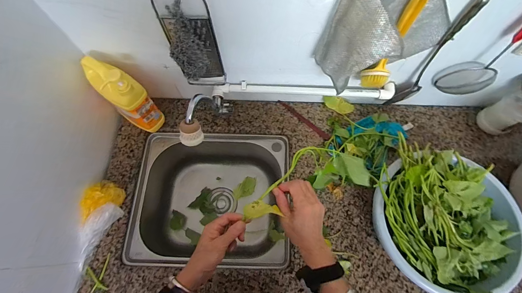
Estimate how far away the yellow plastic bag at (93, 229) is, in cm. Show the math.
Edge pixels: (126, 195), (80, 263)
True span ~ 19.8 cm
Span in pixels = sqrt((126 - 80)**2 + (263 - 195)**2) = 82 px
Focal length ~ 250 px
Distance = focal length * true span / span in pixels = 250 * 19.8 / 82 = 60.4 cm
